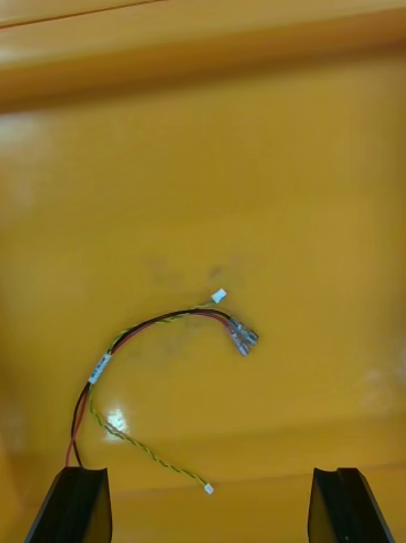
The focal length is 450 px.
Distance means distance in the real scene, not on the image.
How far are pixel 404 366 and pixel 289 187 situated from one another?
0.136 metres

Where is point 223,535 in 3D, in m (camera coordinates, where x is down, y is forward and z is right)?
(0.162, 0.279, 0.013)

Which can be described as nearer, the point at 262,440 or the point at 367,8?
the point at 367,8

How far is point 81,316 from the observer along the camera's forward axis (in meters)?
0.277

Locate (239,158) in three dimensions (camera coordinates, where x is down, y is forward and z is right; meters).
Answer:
(-0.061, 0.243, 0.020)

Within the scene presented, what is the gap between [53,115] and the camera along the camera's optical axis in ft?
0.781

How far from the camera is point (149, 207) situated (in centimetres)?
25.3

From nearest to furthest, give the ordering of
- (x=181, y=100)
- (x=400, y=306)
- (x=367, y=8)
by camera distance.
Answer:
(x=367, y=8) → (x=181, y=100) → (x=400, y=306)

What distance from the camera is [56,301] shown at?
0.899 feet

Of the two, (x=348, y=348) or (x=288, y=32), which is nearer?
(x=288, y=32)

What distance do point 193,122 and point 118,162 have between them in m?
0.046

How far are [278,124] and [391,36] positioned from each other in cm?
6.7

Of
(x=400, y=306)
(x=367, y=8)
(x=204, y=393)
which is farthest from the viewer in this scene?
(x=204, y=393)

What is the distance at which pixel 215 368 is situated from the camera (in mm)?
286

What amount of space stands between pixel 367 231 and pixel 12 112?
0.673 feet

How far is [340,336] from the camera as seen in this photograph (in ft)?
0.906

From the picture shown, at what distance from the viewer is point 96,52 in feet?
0.563

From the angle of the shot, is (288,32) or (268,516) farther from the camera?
(268,516)

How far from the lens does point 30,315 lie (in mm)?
277

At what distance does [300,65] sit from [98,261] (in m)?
0.153

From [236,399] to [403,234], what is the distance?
0.473 ft

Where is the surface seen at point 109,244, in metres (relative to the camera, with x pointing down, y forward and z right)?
(-0.015, 0.261, -0.054)

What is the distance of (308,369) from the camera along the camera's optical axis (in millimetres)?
284
